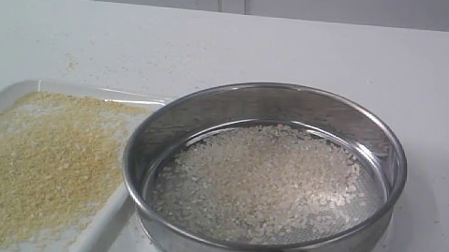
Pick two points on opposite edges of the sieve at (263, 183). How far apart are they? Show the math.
Physical size ≈ 19.3 cm
Endpoints: (133, 199), (406, 166)
Size in pixels = √((406 - 133)² + (199 - 166)²) = 275 px
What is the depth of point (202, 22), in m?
0.682
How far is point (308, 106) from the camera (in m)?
0.434
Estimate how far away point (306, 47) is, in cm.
63.4
